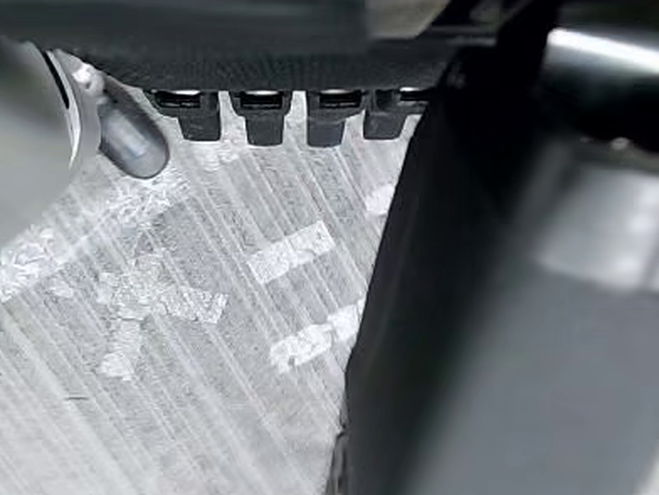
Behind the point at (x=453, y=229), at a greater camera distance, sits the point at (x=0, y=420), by 53cm.
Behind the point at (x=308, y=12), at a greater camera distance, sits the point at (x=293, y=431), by 64cm.
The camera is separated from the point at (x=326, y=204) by 63cm.
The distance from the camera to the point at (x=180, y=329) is 62cm.
